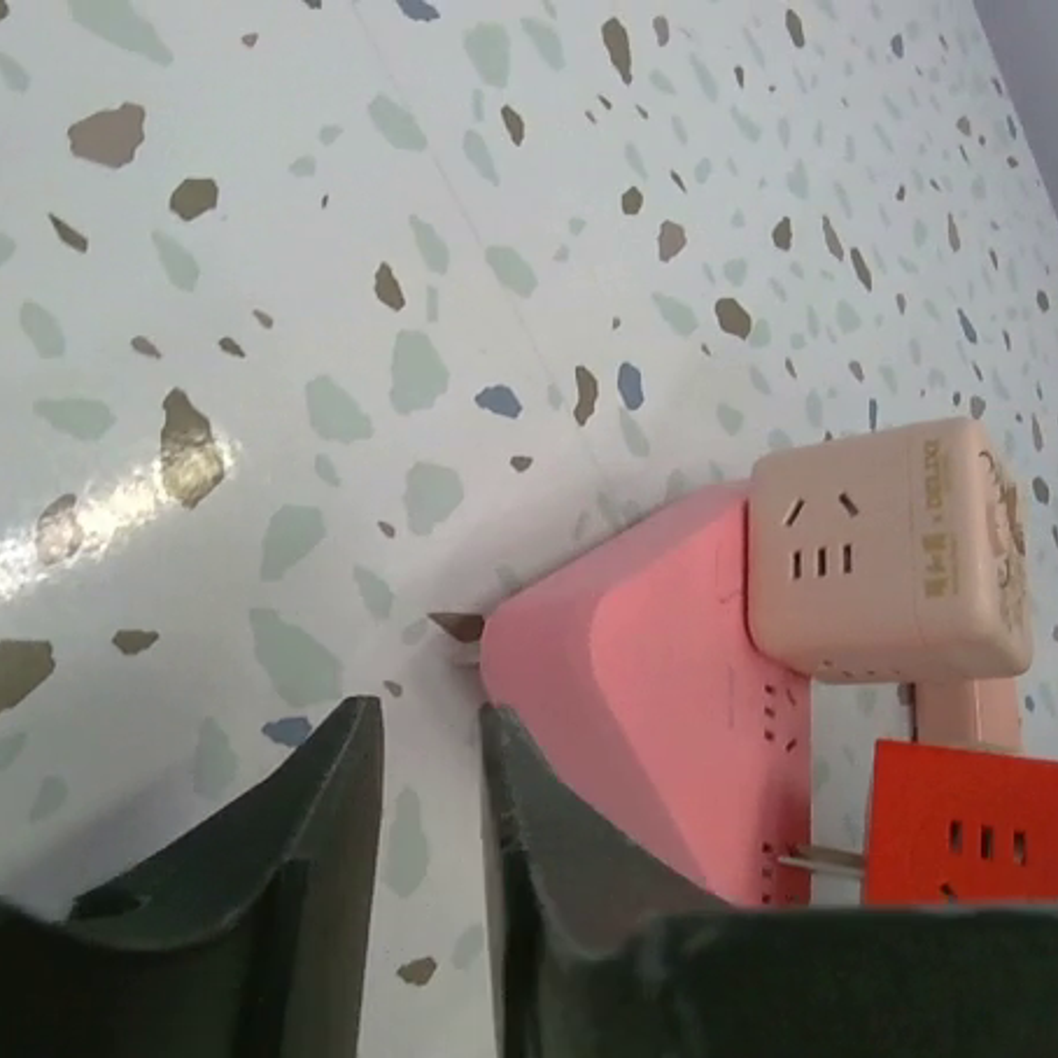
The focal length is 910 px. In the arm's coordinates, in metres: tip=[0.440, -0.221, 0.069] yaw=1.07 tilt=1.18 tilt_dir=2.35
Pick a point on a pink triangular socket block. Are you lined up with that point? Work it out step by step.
Pink triangular socket block: pixel (628, 662)
Spot straight below the gripper: (280, 736)
Offset right in the image ≈ 0.061 m
Offset up in the image ≈ 0.016 m
Image right, in the arm's axes = (cos(yaw), sin(yaw)) = (cos(1.07), sin(1.07)) = (0.480, 0.877)
Image up, in the arm's axes = (-sin(yaw), cos(yaw)) = (-0.877, 0.480)
Move = offset right × image right + offset up × image up = 0.061 × (0.480, 0.877) + 0.016 × (-0.877, 0.480) = (0.015, 0.061) m
Goal = tip + move = (0.440, -0.221) + (0.015, 0.061) = (0.455, -0.160) m
Distance to move = √(0.015² + 0.061²) = 0.063 m
Lined up (within 0.02 m)? 0.063 ≥ 0.02, so no
